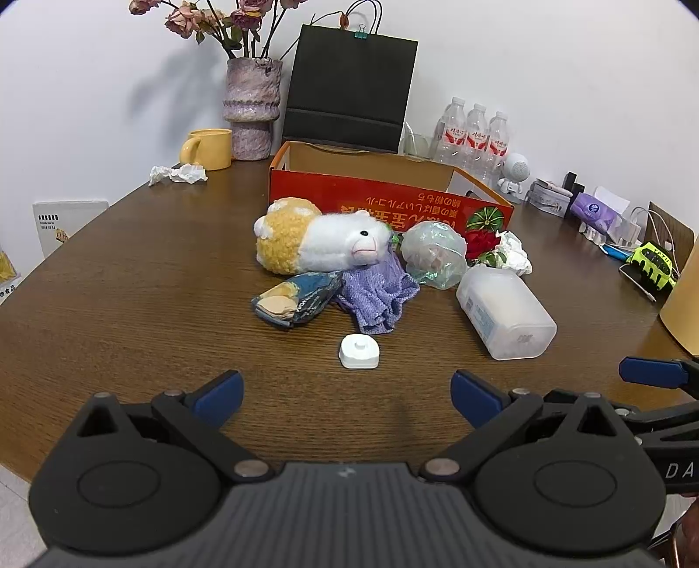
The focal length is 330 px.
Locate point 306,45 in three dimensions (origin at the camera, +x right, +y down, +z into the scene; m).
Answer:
(-0.087, -0.516, 0.537)

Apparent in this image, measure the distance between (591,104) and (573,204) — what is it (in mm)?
371

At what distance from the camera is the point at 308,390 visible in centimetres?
20.1

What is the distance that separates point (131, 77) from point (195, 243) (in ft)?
2.389

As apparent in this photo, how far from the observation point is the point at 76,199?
30.04 inches

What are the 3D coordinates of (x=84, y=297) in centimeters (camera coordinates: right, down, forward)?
(-24.4, 0.4, 23.0)

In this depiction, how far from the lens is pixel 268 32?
0.586m

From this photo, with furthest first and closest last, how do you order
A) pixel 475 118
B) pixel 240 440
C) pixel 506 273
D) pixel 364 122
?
pixel 475 118 > pixel 364 122 > pixel 506 273 > pixel 240 440

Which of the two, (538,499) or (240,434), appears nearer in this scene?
(538,499)

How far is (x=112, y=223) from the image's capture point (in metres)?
0.352

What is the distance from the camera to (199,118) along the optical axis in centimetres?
69.8

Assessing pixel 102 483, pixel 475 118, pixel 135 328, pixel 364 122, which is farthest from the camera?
pixel 475 118

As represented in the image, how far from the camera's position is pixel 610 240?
0.641 meters

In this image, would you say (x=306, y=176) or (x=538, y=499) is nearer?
(x=538, y=499)

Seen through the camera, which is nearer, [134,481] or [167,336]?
[134,481]

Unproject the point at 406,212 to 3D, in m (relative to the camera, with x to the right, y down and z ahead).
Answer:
(0.073, -0.101, 0.398)

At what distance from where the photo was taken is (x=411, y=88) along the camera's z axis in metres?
0.687

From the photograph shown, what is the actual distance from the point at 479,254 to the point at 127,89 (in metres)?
0.950

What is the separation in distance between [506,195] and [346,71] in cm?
52.2

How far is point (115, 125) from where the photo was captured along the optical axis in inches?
26.11

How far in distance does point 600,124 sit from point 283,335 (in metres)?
1.112

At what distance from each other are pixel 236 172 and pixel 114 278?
390 millimetres

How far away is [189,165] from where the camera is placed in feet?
1.716
